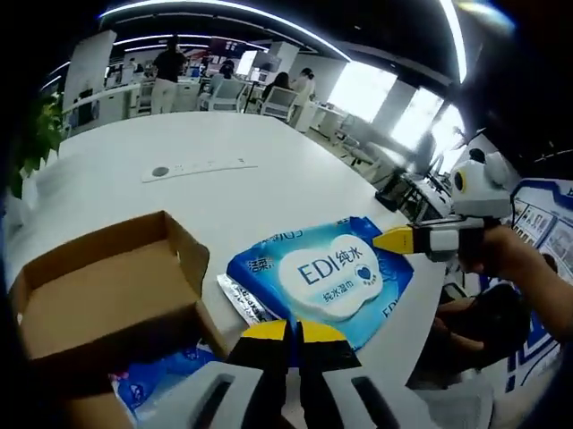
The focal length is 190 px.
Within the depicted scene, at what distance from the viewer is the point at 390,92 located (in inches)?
117.74

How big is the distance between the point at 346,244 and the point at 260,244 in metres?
0.087

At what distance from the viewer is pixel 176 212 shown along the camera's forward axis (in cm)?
27.1

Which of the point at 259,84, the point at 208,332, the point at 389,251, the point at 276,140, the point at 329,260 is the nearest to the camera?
the point at 208,332

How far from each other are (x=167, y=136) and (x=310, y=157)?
507 mm

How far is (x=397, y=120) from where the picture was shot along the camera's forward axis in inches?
124.56

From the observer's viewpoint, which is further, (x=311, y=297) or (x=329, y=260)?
(x=329, y=260)

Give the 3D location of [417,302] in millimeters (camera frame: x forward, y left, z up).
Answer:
(332, -269, -152)

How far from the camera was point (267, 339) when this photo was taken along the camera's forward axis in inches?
3.26

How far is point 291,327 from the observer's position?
10.8 centimetres

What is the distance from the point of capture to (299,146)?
707mm

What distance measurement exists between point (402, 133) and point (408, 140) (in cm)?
21.3

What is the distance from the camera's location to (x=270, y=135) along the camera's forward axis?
27.31 inches

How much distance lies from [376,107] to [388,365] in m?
4.771

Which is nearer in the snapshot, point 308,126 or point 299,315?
point 299,315

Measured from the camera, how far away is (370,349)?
22.7cm

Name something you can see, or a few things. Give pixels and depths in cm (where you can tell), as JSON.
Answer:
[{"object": "white table", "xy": [269, 171], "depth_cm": 46.8}, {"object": "wipes pack", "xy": [327, 279], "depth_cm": 14.8}, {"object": "open shoe box", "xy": [107, 286]}]

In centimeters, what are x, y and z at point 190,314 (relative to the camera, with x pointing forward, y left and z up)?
(11.7, 7.9, -6.1)
